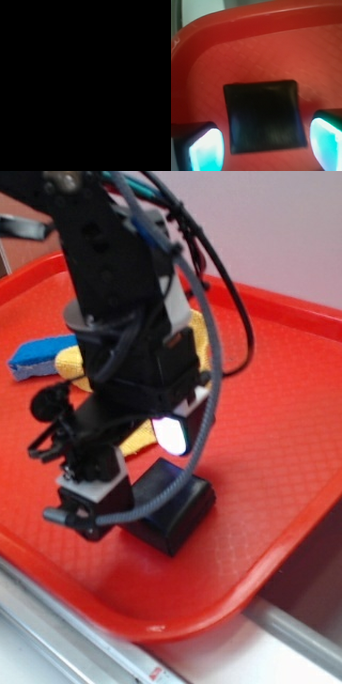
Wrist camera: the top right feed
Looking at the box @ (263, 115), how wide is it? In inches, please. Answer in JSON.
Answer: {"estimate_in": 1.6}
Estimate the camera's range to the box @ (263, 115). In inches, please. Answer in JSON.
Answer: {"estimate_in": 2.6}
